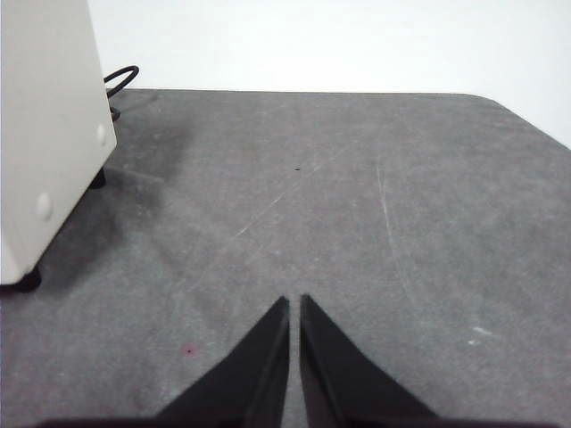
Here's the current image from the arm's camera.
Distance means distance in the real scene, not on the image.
What is the distance between the point at (204, 66) and the point at (176, 408), measured point to point? 65.4 cm
Find the depth of the point at (204, 66). 65.1 cm
Could you tell me how far apart the point at (496, 37) and the point at (169, 135) really are? 54.5 cm
What's the length of the vector from the point at (390, 212) to the point at (60, 104)? 28.8 cm
Camera distance of the point at (176, 408)? 6.8 cm
